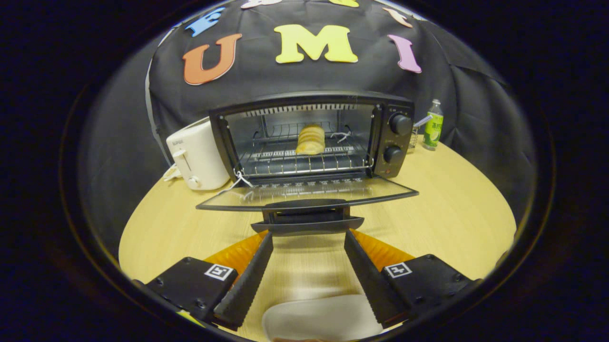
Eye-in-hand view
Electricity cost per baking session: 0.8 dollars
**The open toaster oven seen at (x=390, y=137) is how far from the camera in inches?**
8.6 in

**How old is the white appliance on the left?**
I can't tell its age from the photo.

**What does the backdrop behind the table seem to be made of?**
Dark fabric

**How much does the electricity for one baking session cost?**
0.8 dollars

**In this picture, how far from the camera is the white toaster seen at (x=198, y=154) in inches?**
9.2 in

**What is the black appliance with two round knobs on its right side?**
It is a toaster oven with its door open.

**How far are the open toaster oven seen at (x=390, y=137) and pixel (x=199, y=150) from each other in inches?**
13.1 in

